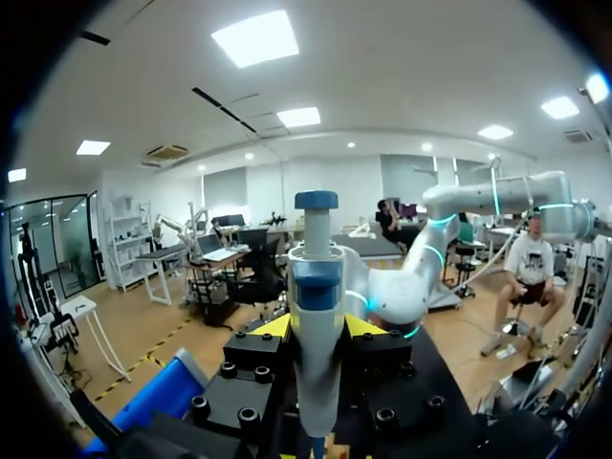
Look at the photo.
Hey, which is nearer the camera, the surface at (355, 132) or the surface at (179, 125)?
the surface at (179, 125)
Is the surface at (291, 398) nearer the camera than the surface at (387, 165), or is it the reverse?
the surface at (291, 398)
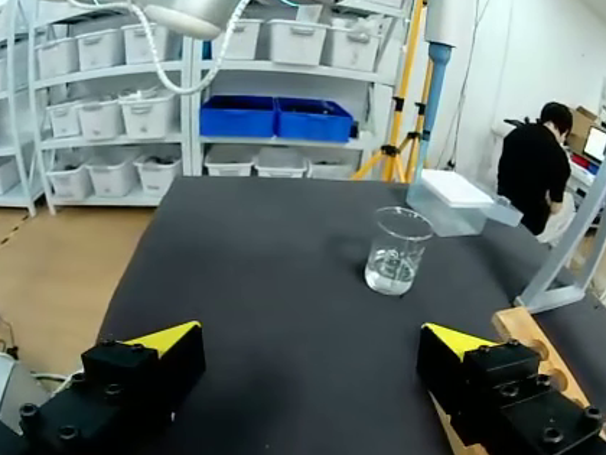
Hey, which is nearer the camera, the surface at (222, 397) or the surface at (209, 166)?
the surface at (222, 397)
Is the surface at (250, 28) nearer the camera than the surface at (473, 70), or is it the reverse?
the surface at (250, 28)
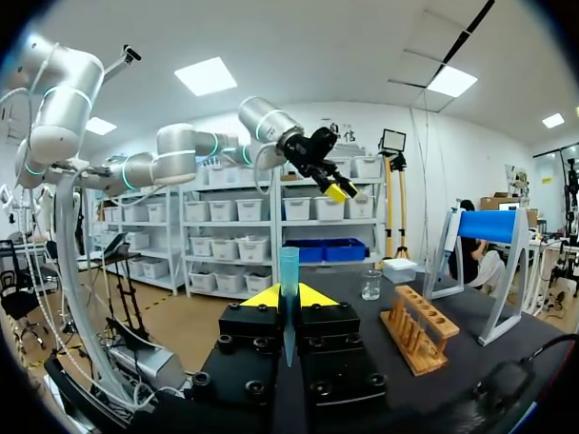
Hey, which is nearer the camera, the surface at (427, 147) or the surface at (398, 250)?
the surface at (398, 250)
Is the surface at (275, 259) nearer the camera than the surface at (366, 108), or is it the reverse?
the surface at (275, 259)
